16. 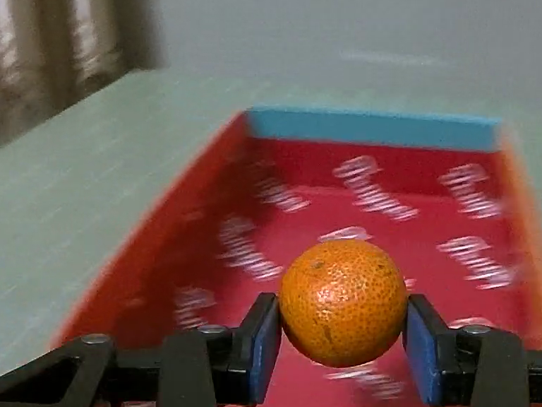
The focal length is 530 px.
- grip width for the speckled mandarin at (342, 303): 1.2 inches
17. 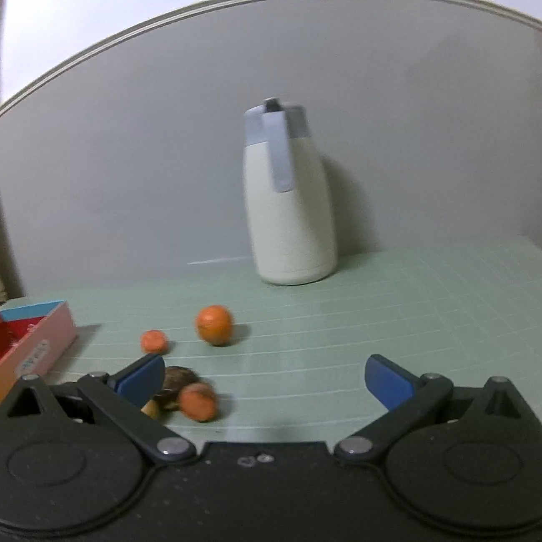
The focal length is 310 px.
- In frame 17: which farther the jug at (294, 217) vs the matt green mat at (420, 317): the jug
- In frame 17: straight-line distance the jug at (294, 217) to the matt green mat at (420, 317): 8.3 inches
